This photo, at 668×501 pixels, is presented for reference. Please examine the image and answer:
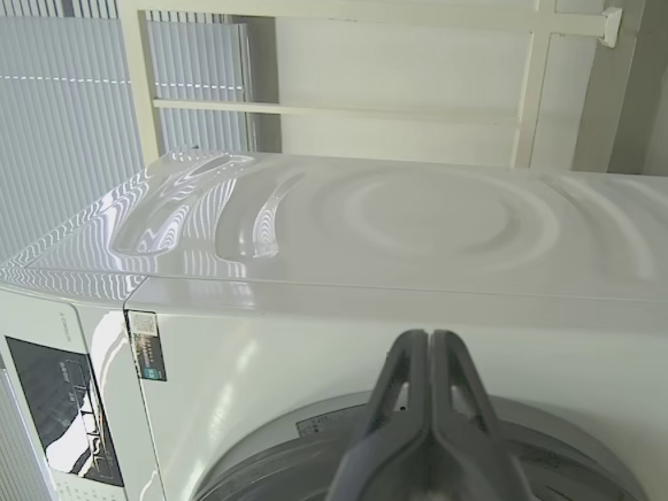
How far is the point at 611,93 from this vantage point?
0.889 meters

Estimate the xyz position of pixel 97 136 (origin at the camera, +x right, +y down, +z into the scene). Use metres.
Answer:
(-0.439, -0.216, 1.126)

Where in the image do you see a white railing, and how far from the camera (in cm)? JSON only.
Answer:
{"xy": [367, 14], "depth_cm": 89.5}

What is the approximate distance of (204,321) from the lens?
0.409 metres

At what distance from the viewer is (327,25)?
0.970m

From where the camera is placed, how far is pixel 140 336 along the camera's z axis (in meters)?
0.421

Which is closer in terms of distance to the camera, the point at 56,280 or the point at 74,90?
the point at 56,280

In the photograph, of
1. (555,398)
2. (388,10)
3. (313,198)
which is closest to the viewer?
(555,398)

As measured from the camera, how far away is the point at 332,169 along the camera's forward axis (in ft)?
1.969

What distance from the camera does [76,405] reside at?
18.58 inches

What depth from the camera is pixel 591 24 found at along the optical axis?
0.873 meters

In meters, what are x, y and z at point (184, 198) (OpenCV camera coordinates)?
(-0.138, -0.050, 0.558)

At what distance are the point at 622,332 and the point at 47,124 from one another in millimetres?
1095

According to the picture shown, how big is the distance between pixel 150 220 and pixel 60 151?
0.736 m

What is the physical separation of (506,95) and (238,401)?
2.501 feet

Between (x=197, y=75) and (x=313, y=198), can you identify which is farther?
(x=197, y=75)

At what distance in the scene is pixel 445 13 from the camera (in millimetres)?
899

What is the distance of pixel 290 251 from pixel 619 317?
258 millimetres
